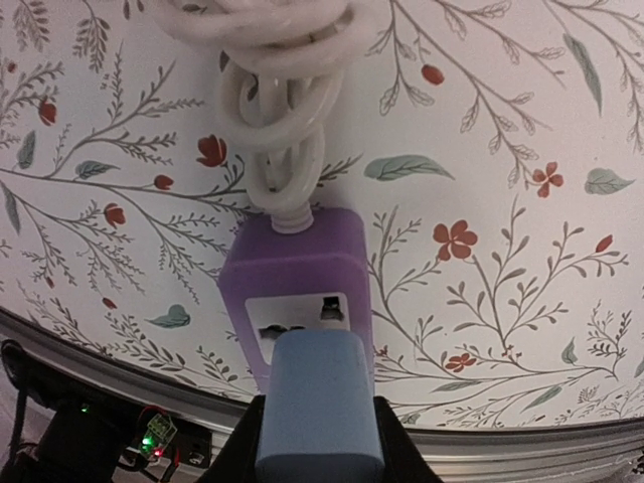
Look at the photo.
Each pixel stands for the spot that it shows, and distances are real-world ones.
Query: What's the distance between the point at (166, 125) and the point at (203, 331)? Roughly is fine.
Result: 10 cm
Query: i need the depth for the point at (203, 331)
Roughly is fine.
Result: 16 cm
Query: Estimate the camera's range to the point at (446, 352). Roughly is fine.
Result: 16 cm
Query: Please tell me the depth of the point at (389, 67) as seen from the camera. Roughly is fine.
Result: 10 cm
